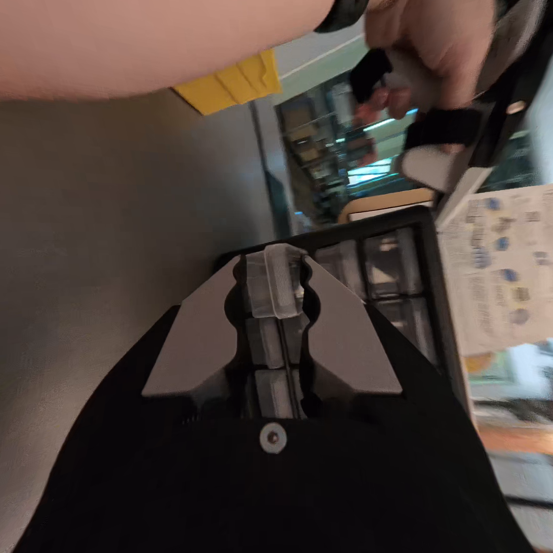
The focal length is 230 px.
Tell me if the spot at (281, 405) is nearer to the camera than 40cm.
Yes.
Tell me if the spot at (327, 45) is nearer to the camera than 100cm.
No.
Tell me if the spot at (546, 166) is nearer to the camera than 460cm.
Yes.
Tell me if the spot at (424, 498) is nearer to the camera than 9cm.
Yes.
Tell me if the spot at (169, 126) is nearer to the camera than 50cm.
Yes.
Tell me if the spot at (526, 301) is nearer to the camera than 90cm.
Yes.
